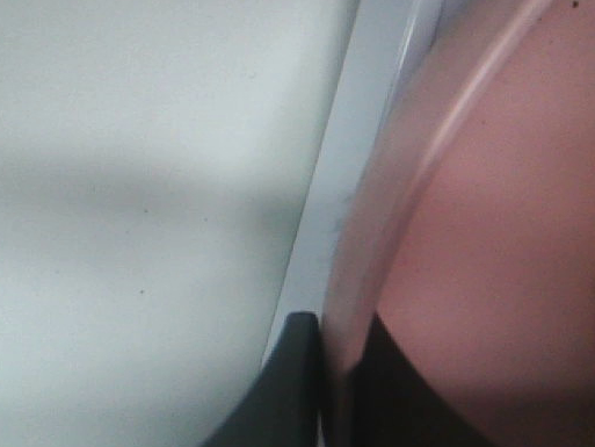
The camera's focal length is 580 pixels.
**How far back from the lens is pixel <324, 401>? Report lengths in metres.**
Along the camera's viewing axis, pixel <324, 401> is 0.101 metres out.

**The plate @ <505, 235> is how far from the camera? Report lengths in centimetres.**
From the lens, the plate @ <505, 235> is about 12.9 centimetres away.

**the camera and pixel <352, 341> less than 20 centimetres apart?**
yep

